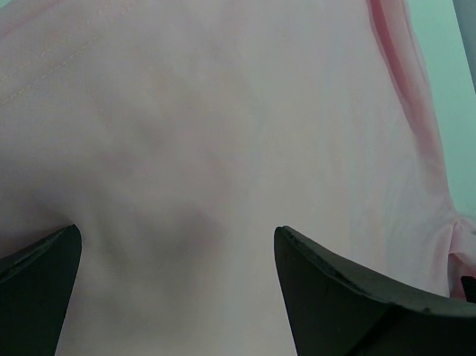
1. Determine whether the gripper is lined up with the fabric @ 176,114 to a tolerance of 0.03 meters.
Yes
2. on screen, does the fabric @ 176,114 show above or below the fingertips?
Above
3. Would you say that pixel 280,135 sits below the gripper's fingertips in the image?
No
